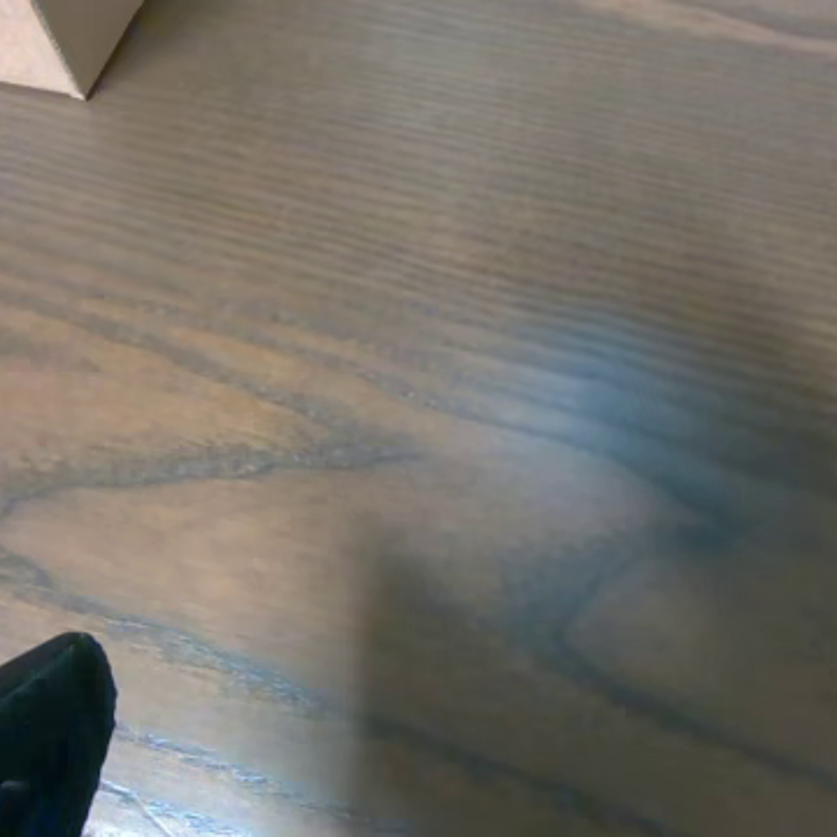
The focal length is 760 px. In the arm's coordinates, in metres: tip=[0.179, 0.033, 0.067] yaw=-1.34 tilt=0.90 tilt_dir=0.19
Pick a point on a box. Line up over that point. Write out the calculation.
Box: pixel (19, 43)
Spot straight below the gripper: (453, 736)
Offset right in the image ~ -0.132 m
Offset up in the image ~ 0.185 m
Image right, in the arm's axes = (cos(yaw), sin(yaw)) = (cos(-1.34), sin(-1.34)) = (0.229, -0.973)
Image up, in the arm's axes = (-sin(yaw), cos(yaw)) = (0.973, 0.229)
Move = offset right * image right + offset up * image up = -0.132 * (0.229, -0.973) + 0.185 * (0.973, 0.229) = (0.150, 0.171) m
New position = tip + move = (0.179, 0.033) + (0.150, 0.171) = (0.329, 0.204) m
Distance to move = sqrt(0.150**2 + 0.171**2) = 0.227 m
Lined up before moving (within 0.02 m)? 0.227 >= 0.02, so no
